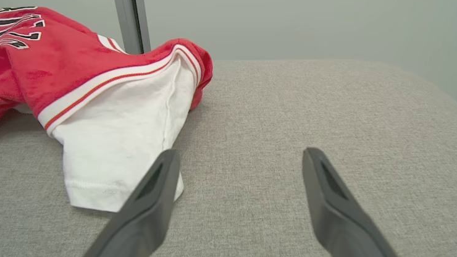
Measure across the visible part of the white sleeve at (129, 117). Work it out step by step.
Physical size ≈ 12.5 cm
Edges: (67, 192), (179, 57)
Apparent size = √((179 − 67)² + (192 − 57)²) = 175 px
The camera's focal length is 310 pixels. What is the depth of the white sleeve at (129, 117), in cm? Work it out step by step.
Distance from the camera = focal length × physical size ÷ apparent size = 310 × 12.5 ÷ 175 = 22.1 cm
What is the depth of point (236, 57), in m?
0.79
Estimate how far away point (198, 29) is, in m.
0.75
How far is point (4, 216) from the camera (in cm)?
19.6
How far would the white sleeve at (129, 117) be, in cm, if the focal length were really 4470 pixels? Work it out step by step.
Distance from the camera = focal length × physical size ÷ apparent size = 4470 × 12.5 ÷ 175 = 319.3 cm
